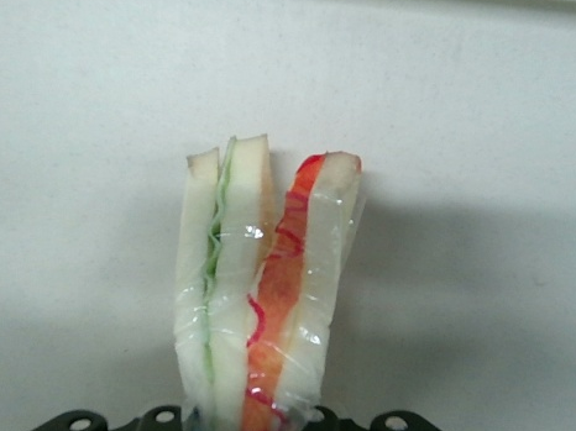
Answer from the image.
1. Relative to the wrapped sandwich at (262, 293), how far back does pixel (209, 145) sit? (Unit: inches)
Around 2.3 in
2. What's the distance to pixel (19, 243) from the camera position? (Unit: inches)
Around 7.5 in
3. At what distance from the camera does pixel (449, 69) appear? (Unit: inches)
Around 7.1 in
4. i need the depth for pixel (121, 348)
(Unit: inches)
Around 7.8 in
5. Would you say pixel (97, 389) lies more than 5.6 in from where the camera is? Answer yes or no.
Yes
